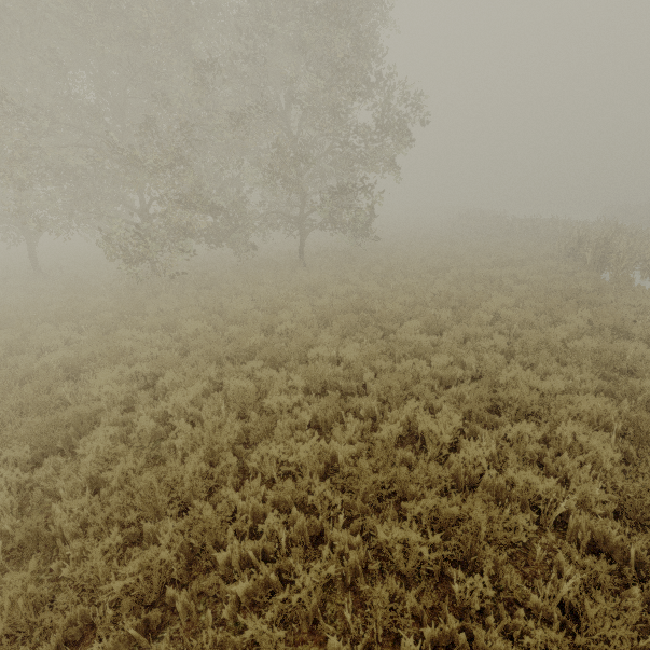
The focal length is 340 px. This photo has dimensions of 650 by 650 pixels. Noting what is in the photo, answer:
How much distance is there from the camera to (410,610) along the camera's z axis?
3258 millimetres

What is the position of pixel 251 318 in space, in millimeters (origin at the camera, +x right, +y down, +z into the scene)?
(-2267, -194, 10736)

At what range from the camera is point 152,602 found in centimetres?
351

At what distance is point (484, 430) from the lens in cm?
554

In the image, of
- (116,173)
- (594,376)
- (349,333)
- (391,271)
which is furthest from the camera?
(391,271)

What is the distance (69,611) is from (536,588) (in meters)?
4.70

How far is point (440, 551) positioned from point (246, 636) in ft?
6.53

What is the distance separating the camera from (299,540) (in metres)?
4.02

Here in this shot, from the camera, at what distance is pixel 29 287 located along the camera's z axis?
602 inches

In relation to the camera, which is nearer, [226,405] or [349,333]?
[226,405]

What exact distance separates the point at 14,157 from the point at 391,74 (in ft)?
47.3

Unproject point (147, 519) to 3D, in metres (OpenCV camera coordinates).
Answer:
(-2.18, 2.38, 4.21)

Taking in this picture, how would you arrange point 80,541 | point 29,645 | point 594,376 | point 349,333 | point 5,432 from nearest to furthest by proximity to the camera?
point 29,645
point 80,541
point 5,432
point 594,376
point 349,333

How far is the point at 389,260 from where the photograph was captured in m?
18.7

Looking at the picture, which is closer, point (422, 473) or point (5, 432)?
point (422, 473)

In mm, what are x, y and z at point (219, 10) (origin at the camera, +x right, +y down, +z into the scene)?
(-3986, -11895, 13357)

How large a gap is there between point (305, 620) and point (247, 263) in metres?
18.6

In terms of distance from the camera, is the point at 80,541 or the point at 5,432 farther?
the point at 5,432

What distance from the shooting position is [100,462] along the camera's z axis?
4.97 meters

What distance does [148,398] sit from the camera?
22.3ft

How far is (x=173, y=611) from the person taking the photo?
11.2 ft

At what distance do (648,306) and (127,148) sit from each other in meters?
19.2
